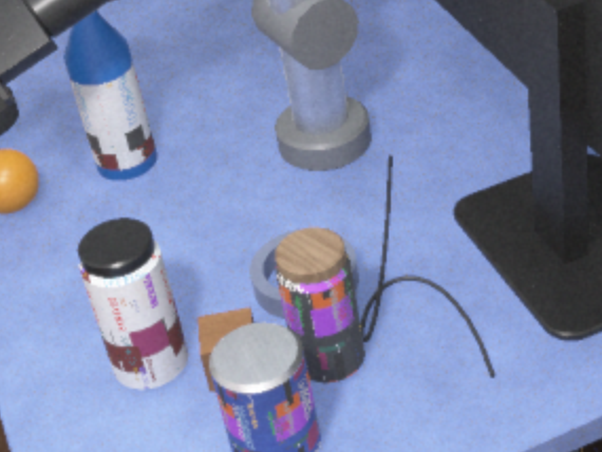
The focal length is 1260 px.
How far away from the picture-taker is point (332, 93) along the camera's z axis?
4.264ft

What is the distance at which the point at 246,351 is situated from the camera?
39.08 inches

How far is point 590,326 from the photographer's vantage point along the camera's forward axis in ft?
3.597

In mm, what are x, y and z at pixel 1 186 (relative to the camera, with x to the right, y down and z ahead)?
(-310, -41, 1314)

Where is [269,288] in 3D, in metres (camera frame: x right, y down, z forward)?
(-0.029, 0.057, 1.172)

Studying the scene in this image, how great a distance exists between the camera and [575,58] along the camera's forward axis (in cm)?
102.3

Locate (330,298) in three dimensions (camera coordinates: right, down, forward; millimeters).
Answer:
(24, 59, 1038)

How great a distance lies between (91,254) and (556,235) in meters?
0.419

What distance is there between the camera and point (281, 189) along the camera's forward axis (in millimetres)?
1322

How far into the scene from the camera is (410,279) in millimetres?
1185

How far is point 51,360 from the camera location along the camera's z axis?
3.864 ft

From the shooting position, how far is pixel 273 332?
100.4 centimetres

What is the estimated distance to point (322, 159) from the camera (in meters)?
1.320
